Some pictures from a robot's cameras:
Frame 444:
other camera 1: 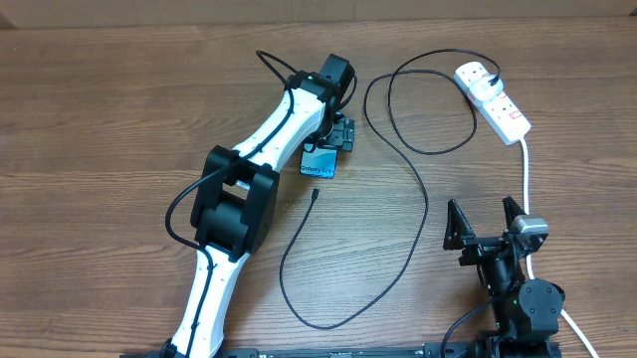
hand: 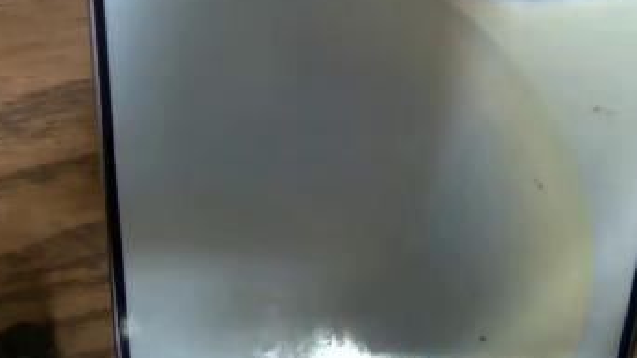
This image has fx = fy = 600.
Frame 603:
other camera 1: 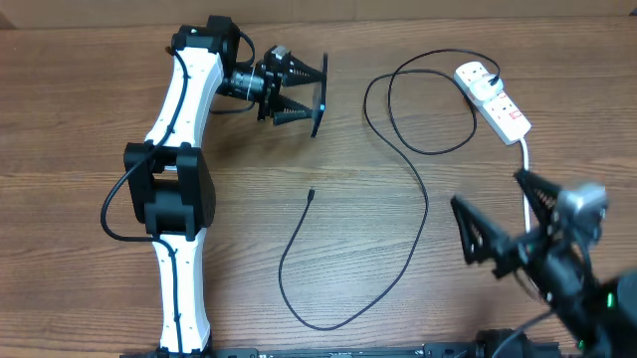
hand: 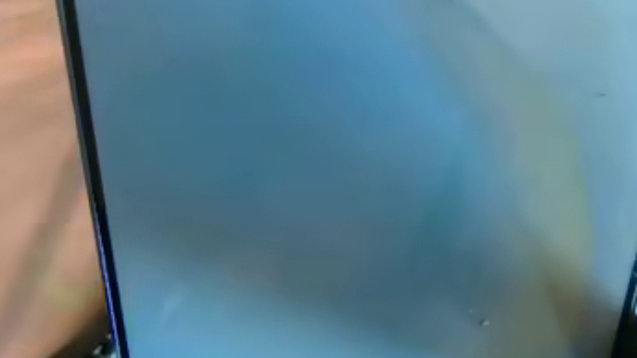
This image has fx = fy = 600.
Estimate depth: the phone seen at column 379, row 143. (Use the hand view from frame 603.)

7.6 centimetres

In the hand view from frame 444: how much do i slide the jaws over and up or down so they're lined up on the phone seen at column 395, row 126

right: 0.8 centimetres / up: 4.0 centimetres

